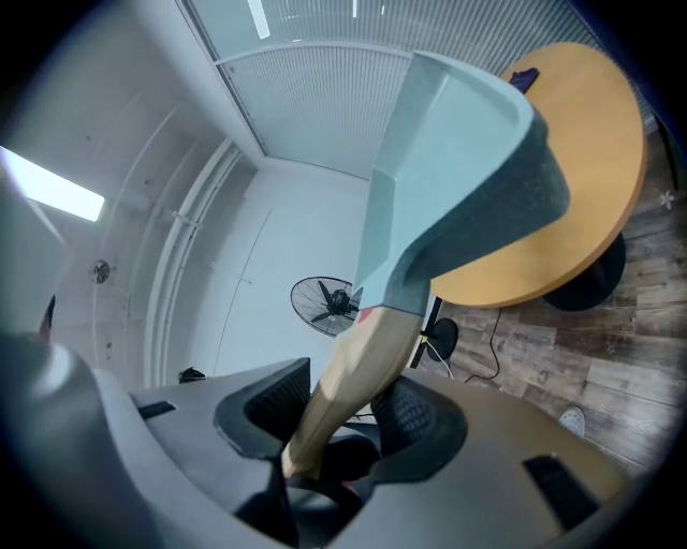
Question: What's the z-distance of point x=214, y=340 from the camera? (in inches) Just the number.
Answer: 59.8

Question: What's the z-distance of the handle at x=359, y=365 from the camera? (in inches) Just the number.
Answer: 2.8

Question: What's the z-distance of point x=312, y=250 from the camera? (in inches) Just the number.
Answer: 60.2

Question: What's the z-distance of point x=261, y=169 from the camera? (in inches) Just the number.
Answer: 64.4

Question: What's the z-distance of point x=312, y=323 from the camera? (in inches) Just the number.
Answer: 56.8

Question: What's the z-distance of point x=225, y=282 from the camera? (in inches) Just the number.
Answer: 61.1

